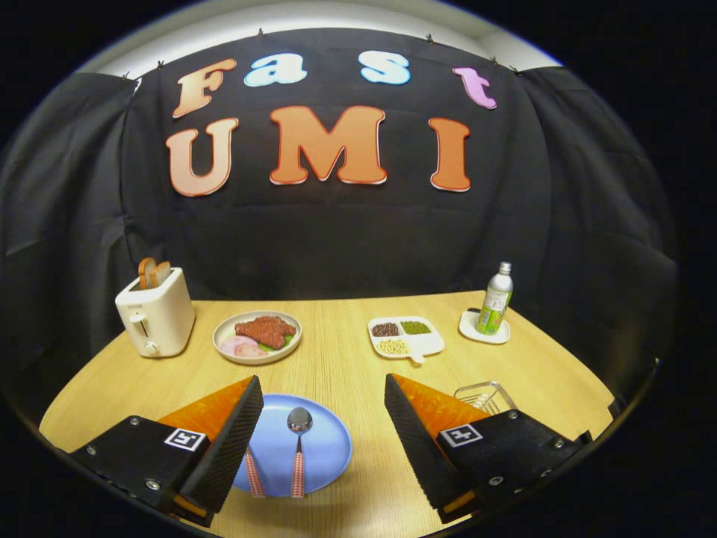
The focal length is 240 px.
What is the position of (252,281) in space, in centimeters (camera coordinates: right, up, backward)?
(-35.5, -4.6, -76.5)

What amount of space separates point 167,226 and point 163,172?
0.232 m

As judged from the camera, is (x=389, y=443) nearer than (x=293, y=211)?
Yes

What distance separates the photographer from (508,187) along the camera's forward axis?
728mm

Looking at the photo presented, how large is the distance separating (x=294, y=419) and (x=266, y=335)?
23.9 cm

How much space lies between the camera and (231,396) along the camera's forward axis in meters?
0.099

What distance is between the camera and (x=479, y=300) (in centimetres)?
70.4

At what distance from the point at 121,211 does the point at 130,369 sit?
0.747 metres

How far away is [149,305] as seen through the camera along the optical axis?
31.6cm

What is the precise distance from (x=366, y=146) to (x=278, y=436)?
2.601ft

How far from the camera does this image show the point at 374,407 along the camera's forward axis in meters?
0.316

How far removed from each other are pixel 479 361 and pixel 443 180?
0.600m

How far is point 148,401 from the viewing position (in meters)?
0.229

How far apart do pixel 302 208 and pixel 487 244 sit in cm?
65.3

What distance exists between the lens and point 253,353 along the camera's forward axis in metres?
0.412

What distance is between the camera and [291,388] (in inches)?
13.75

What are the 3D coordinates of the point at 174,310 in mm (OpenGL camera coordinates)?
(-367, -94, -385)

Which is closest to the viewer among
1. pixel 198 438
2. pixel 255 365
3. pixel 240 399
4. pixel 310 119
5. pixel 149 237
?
pixel 198 438

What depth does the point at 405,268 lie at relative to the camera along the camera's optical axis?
796 mm

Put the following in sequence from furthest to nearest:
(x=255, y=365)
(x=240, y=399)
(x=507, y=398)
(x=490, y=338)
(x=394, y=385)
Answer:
1. (x=490, y=338)
2. (x=255, y=365)
3. (x=507, y=398)
4. (x=394, y=385)
5. (x=240, y=399)

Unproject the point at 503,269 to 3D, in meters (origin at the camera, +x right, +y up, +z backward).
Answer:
(0.316, 0.003, -0.464)

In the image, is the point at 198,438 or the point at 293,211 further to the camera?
the point at 293,211

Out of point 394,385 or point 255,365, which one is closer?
point 394,385
